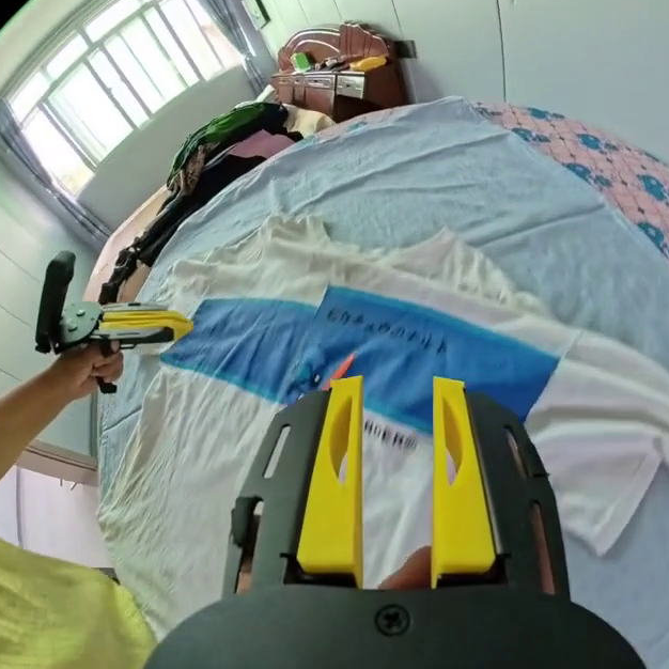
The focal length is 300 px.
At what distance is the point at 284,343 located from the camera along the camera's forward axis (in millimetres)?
447

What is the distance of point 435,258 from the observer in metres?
0.42

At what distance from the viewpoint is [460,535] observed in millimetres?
52

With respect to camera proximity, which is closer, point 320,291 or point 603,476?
point 603,476

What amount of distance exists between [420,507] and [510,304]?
27.1 centimetres

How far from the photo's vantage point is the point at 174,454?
463mm

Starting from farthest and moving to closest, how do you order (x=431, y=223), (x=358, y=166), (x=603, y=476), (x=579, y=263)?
(x=358, y=166), (x=431, y=223), (x=579, y=263), (x=603, y=476)

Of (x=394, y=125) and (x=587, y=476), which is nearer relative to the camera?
(x=587, y=476)

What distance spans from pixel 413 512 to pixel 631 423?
26.6 centimetres

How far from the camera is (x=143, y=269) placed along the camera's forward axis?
1741mm

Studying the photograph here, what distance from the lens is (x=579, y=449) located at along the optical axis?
8.52 inches

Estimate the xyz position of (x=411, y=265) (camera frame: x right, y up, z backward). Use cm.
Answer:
(11.1, 10.5, -43.3)

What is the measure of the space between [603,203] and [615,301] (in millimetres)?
237

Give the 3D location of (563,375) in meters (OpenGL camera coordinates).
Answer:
(0.250, -0.036, -0.262)

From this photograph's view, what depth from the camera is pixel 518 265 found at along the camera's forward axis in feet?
1.18

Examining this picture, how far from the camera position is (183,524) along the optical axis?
0.39 m

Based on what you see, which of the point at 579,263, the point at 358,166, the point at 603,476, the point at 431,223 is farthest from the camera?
the point at 358,166

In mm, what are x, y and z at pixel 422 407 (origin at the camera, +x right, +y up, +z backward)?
(97, -80, -312)

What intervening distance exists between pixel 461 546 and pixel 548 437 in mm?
272

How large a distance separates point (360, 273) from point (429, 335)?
158mm

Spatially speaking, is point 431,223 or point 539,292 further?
point 431,223

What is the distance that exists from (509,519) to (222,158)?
2.03m

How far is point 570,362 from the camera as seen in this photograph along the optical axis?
26.5 centimetres
